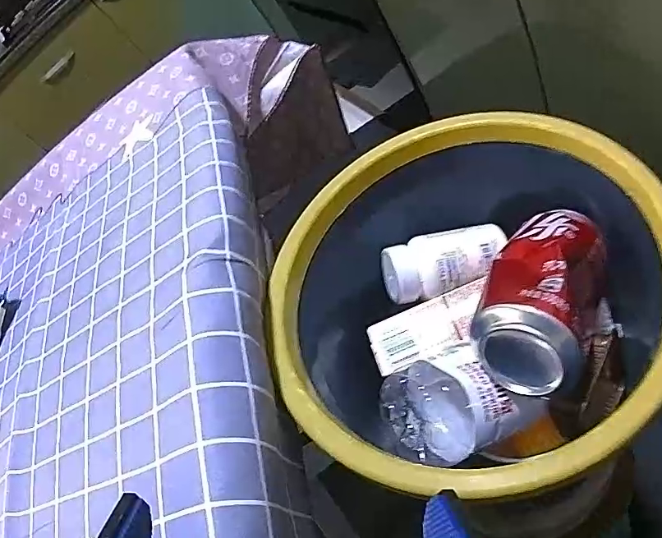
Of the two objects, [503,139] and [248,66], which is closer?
[503,139]

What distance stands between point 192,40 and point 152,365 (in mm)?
1603

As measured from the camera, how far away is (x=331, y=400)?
0.267 m

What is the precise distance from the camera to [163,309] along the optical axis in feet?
0.845

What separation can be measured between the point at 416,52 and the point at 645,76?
0.548 metres

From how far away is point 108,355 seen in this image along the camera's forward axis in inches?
10.28

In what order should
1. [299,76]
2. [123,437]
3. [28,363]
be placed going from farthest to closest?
[299,76] > [28,363] > [123,437]

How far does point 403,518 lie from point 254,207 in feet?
2.307

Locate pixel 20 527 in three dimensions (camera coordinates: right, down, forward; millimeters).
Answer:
(-176, 139, 219)

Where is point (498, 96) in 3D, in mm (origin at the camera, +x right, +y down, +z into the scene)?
(267, -286, 753)

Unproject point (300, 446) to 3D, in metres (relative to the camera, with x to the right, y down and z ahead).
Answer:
(-0.015, 0.088, 0.241)

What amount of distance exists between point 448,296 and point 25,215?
40.8 centimetres

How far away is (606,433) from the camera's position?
0.172m

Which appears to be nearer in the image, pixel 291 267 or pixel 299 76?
pixel 291 267

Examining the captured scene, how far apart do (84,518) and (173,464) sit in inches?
2.51

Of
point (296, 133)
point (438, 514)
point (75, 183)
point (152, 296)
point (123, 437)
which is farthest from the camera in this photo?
point (296, 133)

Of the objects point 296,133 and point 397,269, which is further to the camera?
point 296,133

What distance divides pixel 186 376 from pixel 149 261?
9.8 centimetres

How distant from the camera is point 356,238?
1.097ft

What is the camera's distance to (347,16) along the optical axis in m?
1.044

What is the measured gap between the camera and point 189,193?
0.311m

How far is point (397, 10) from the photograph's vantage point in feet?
2.707

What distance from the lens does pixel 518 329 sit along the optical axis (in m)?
0.235
